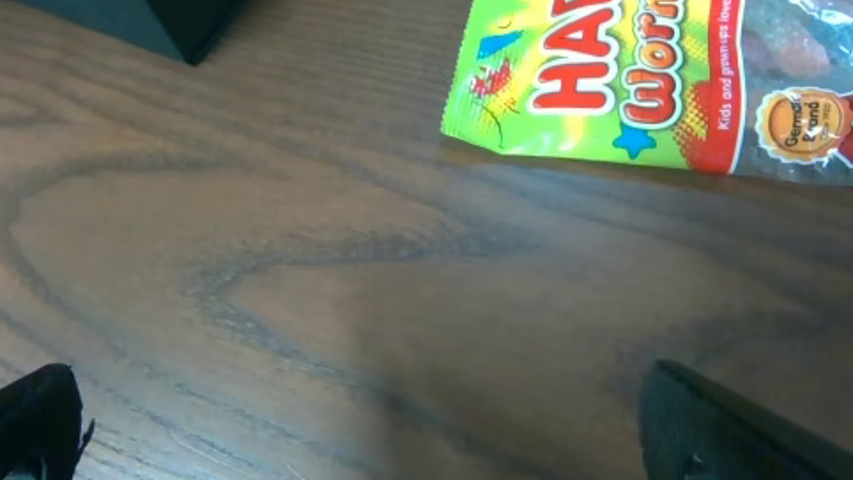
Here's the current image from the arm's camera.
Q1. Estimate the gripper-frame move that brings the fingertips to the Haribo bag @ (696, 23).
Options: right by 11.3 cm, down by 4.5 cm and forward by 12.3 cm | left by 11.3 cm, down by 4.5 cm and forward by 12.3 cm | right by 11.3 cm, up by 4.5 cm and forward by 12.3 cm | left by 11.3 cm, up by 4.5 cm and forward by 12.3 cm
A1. right by 11.3 cm, up by 4.5 cm and forward by 12.3 cm

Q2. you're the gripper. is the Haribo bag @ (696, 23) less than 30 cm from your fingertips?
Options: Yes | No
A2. Yes

